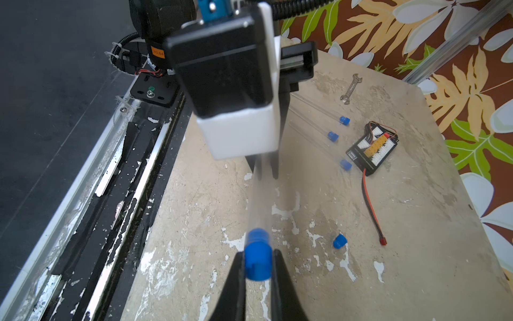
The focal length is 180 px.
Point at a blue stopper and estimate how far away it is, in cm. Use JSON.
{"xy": [258, 263], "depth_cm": 8.6}
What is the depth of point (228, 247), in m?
0.27
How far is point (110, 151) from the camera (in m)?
0.28
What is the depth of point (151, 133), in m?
0.31
